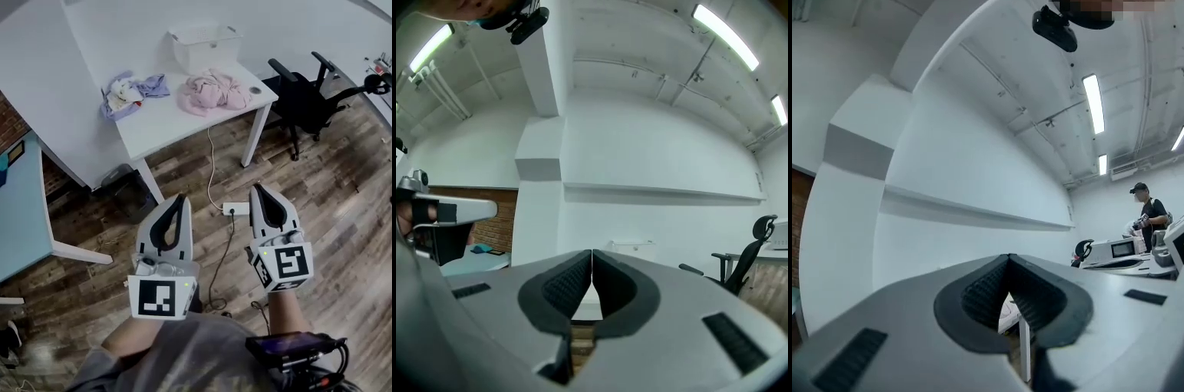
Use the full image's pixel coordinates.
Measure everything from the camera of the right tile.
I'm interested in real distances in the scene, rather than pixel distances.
How far does the point at (927,236) sit from the point at (991,74)? Roughly is fine.

2.0 m.

If you measured straight from the point at (1108,162) to the point at (993,242) with a ruler, what would you get? Roughly is fine.

4.4 m.

What distance is the point at (1108,162) from the camera at? Roughly is fine.

3.1 m.

Less than 0.5 m between the lens and the point at (914,223)?

No.

